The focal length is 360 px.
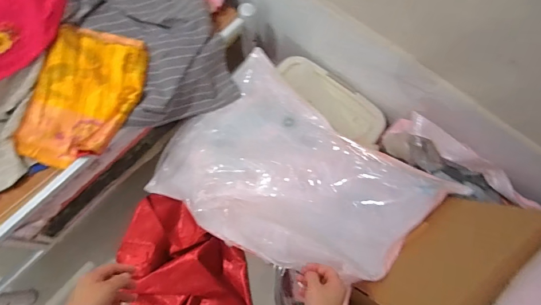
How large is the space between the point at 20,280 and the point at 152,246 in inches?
20.00

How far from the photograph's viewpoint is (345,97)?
1.235 m

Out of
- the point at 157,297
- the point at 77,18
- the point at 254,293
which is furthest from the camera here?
the point at 254,293

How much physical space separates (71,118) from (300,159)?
2.298ft

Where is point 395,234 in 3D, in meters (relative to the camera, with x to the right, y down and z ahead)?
(0.305, 0.200, 0.874)

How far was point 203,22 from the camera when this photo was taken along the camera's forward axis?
1156 millimetres

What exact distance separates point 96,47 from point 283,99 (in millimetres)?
598

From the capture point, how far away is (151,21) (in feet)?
3.697

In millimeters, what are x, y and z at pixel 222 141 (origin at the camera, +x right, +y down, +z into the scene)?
(-157, -35, 1175)

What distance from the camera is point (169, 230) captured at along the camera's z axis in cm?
128.4

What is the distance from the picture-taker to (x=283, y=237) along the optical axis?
0.842 m

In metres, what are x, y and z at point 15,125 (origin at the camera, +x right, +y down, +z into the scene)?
(-0.778, -0.083, 1.095)

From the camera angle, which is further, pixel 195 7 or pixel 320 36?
pixel 320 36

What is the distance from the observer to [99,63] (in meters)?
1.106

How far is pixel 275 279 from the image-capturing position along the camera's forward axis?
1367 millimetres

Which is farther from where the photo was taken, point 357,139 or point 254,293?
point 254,293

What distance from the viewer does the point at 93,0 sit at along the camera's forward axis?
1069 millimetres

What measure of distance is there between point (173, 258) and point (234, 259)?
241 millimetres

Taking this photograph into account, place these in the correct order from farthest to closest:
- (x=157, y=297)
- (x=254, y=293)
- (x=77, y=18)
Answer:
(x=254, y=293)
(x=157, y=297)
(x=77, y=18)

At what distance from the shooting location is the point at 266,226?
0.914 metres

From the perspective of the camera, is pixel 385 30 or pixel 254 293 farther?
pixel 254 293

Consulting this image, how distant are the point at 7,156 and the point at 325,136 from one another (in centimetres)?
96.4

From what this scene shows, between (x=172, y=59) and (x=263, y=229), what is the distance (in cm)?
58.4
